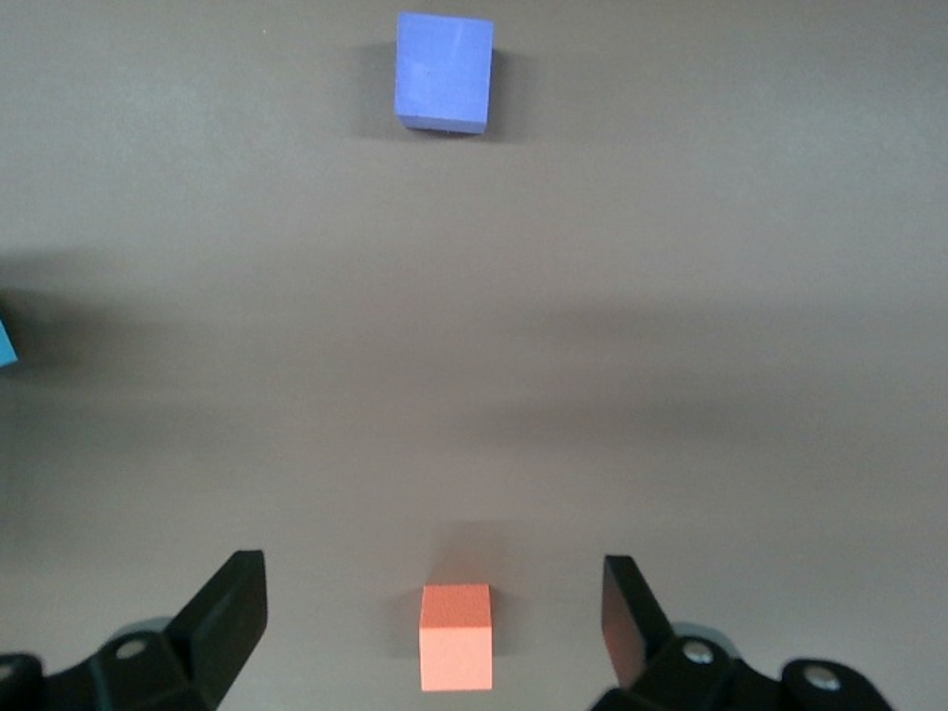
**Question:** how much further does the gripper need to advance to be level with the orange block at (x=455, y=633)
(in cm)
**Answer:** 28.8 cm

**Question:** Which one, up or down in the camera frame, makes the tool point straight at the orange block at (x=455, y=633)?
**Answer:** down

**Question:** remaining TCP advance to the sky-blue blue block at (x=442, y=62) (cm)?
**Answer:** 22.7 cm

